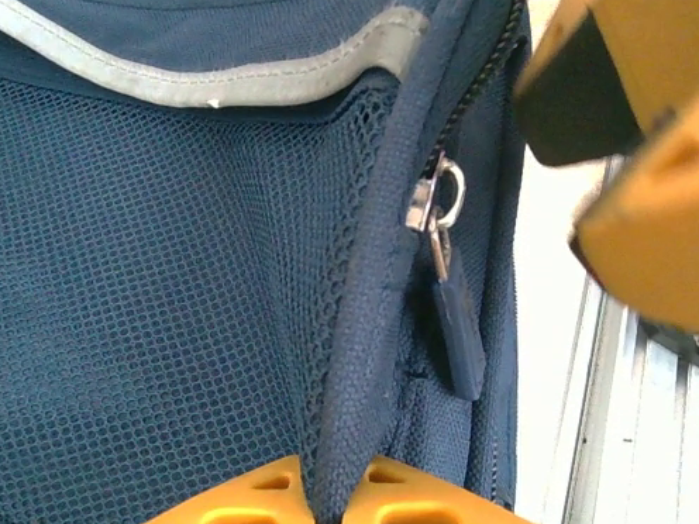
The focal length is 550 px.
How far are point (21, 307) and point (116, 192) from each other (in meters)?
0.03

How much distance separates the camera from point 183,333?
11.0 cm

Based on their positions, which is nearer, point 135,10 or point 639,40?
point 639,40

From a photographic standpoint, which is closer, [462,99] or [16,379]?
[462,99]

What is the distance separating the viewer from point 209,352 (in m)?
0.11

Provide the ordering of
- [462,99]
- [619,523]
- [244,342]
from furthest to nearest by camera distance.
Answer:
1. [619,523]
2. [244,342]
3. [462,99]

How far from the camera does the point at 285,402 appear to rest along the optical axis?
4.06 inches

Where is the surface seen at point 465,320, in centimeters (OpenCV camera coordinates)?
(1.9, 0.9, 8.9)

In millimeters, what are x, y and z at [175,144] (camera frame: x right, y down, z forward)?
(-40, -27, 124)

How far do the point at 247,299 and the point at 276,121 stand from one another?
0.116ft

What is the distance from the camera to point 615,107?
0.332 ft

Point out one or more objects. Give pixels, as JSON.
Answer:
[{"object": "navy mesh panel", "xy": [116, 310]}]

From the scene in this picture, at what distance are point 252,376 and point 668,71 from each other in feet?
0.30

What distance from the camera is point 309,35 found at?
0.10 m

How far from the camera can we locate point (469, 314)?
0.09 meters

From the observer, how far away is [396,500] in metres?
0.07

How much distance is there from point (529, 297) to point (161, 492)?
9.68 inches

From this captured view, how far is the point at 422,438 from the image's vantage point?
0.09 m
